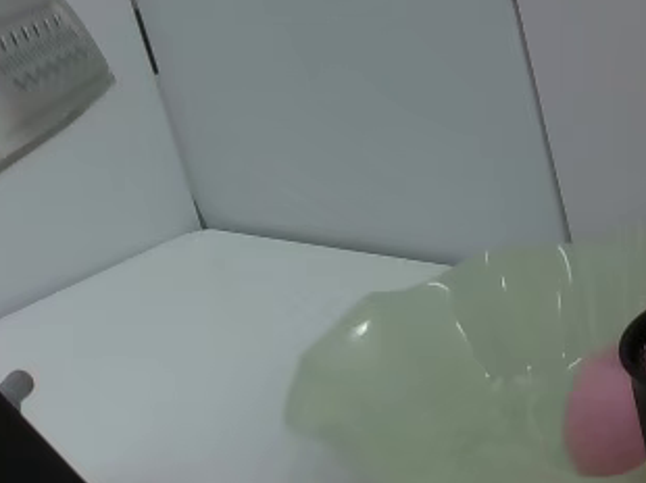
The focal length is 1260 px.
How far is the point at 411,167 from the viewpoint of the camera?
789 millimetres

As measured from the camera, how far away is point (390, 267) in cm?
82.5

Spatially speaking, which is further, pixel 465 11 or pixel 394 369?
pixel 465 11

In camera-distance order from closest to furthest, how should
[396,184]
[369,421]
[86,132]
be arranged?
[369,421]
[396,184]
[86,132]

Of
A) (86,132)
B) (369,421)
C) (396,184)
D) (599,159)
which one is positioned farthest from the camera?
(86,132)

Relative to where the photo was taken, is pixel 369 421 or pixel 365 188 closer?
pixel 369 421

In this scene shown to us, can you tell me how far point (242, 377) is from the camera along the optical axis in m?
0.719

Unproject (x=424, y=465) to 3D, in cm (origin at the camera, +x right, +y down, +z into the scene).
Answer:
(4.2, 9.4, 53.4)

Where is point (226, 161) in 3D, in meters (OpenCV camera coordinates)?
(-0.075, -0.062, 0.968)

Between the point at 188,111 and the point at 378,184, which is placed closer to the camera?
the point at 378,184

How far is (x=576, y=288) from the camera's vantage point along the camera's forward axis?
60.8cm

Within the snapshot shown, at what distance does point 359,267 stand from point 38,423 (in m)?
0.236

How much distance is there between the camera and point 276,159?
910 millimetres

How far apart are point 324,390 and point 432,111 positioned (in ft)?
0.800

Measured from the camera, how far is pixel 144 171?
100.4 cm

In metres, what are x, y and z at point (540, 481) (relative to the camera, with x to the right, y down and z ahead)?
(0.077, 0.085, 0.453)

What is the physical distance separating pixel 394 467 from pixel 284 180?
417 mm

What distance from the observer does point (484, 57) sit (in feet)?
2.280

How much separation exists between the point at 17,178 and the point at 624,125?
492 mm

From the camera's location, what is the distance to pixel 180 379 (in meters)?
0.740

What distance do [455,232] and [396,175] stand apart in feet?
0.184

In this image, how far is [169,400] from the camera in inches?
28.10

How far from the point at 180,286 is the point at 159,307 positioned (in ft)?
0.120
